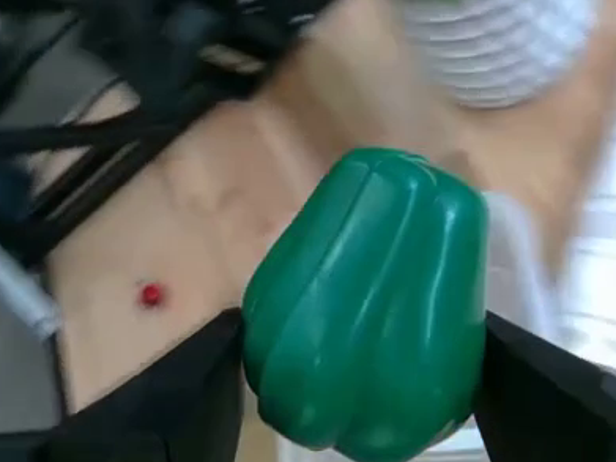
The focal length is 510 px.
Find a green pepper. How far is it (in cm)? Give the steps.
Location: (364, 306)
Endpoints: (243, 304), (484, 311)
Size in the image = √((484 − 243)² + (311 − 304)²) = 241 px
Actual size ≈ 4.5 cm
Depth = focal length × actual size / size in the image = 510 × 4.5 / 241 = 9.5 cm
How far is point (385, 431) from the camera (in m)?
0.088
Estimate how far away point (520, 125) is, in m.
0.379
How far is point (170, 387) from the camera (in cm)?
7.1
